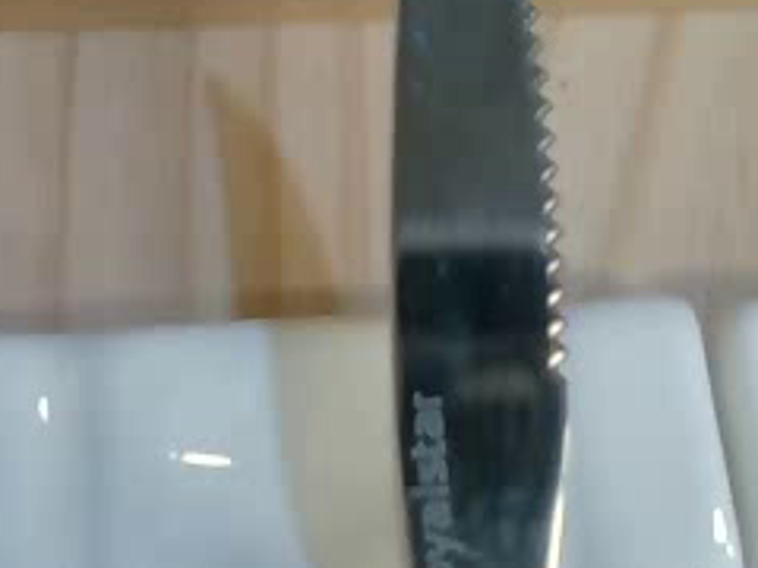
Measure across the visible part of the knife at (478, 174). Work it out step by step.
True span ≈ 1.4 cm
Edge pixels: (393, 177), (551, 173)
Apparent span = √((551 − 393)² + (177 − 173)²) = 158 px
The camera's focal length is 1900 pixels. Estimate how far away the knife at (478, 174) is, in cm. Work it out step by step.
Distance = focal length × true span ÷ apparent span = 1900 × 1.4 ÷ 158 = 16.8 cm
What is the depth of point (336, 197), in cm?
27.4
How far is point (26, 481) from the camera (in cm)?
24.1
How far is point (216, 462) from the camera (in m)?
0.241
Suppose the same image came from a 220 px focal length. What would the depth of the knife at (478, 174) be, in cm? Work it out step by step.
Distance = focal length × true span ÷ apparent span = 220 × 1.4 ÷ 158 = 1.9 cm
